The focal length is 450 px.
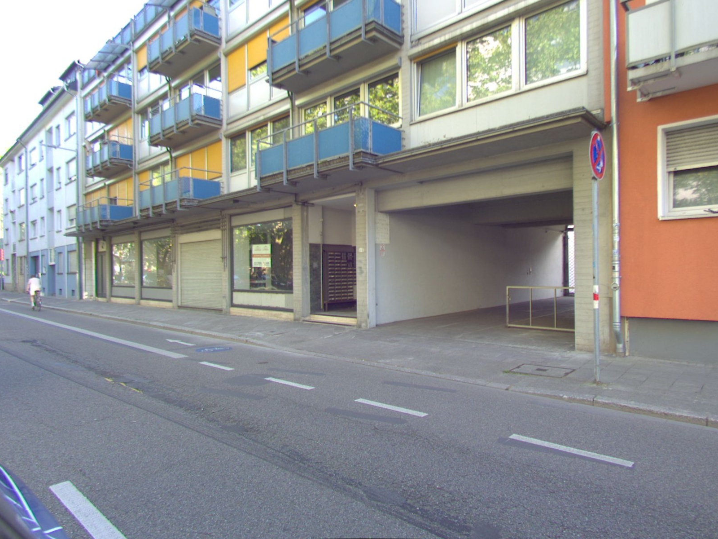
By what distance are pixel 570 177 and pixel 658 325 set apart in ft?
9.55

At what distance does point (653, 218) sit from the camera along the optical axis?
21.5ft

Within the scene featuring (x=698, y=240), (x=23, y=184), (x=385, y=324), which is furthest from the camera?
(x=23, y=184)

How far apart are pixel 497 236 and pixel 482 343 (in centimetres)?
828

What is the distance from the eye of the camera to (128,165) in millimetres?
21043

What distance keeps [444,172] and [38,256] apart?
36.9 m

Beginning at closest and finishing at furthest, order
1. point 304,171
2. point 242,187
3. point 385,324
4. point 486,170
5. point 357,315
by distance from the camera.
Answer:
point 486,170 < point 304,171 < point 385,324 < point 357,315 < point 242,187

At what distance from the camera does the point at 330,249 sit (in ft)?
44.6

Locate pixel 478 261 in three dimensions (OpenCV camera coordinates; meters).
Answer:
(4.06, -0.26, 15.05)

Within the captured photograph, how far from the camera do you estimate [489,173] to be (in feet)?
30.2

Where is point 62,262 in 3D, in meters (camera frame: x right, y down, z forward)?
(-19.73, -0.48, 30.42)

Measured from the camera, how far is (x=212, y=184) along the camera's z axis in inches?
607

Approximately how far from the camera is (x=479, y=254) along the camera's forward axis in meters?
15.0

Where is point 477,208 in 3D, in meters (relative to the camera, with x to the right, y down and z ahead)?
(3.90, -1.93, 14.51)

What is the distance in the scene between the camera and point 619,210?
675 centimetres

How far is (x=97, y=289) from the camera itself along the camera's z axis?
25317 mm

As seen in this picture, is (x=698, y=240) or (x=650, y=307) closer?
(x=698, y=240)

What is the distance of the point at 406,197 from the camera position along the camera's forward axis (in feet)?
35.2

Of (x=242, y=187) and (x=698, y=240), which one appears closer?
(x=698, y=240)

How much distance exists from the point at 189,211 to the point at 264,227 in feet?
9.13

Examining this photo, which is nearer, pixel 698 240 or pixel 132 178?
pixel 698 240

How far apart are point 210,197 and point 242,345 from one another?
6951 millimetres

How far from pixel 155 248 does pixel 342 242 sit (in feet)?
39.0
